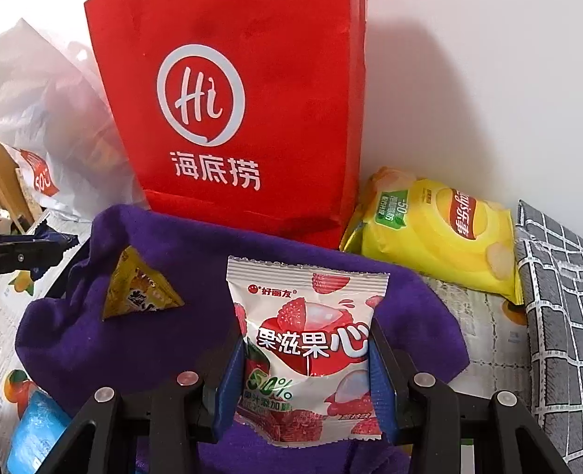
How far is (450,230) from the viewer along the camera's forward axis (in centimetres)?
22.9

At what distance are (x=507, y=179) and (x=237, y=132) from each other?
29.5cm

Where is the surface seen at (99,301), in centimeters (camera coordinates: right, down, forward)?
(-19.5, 6.2, 23.8)

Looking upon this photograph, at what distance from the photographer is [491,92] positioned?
210 millimetres

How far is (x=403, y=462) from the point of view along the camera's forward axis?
0.368 feet

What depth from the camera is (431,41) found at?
0.20 meters

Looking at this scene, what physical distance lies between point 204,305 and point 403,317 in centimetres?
16.2

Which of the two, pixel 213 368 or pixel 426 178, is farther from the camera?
pixel 426 178

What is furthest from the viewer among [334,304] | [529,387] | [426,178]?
[426,178]

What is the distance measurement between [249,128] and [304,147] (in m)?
0.04

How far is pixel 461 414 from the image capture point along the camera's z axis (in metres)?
0.06

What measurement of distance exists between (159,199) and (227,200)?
0.318 feet

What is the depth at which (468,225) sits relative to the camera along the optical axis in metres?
0.23

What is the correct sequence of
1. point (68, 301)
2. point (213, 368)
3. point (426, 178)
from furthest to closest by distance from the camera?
point (426, 178)
point (68, 301)
point (213, 368)

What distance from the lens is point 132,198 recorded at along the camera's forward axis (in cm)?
31.5

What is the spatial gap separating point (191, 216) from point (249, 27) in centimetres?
19.4

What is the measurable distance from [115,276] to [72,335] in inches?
3.80

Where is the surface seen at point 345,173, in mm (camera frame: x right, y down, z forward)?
(36, -44, 190)

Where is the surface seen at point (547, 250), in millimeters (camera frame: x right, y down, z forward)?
(248, 10, 197)

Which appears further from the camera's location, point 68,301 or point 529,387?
point 68,301

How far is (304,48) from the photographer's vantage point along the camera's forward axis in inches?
5.33

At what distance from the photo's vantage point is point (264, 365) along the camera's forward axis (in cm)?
9.3

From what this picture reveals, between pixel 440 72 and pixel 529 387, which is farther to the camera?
pixel 440 72
